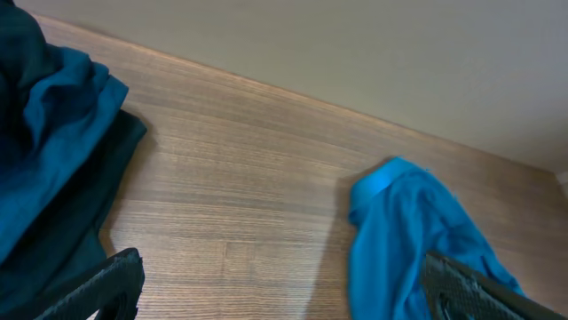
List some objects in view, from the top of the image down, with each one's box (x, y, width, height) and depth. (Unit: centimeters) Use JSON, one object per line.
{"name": "dark teal cloth", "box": [0, 0, 146, 314], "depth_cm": 24.8}
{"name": "blue cloth", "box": [0, 46, 128, 218], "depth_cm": 25.6}
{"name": "blue cloth", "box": [348, 158, 174, 162], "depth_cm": 45.4}

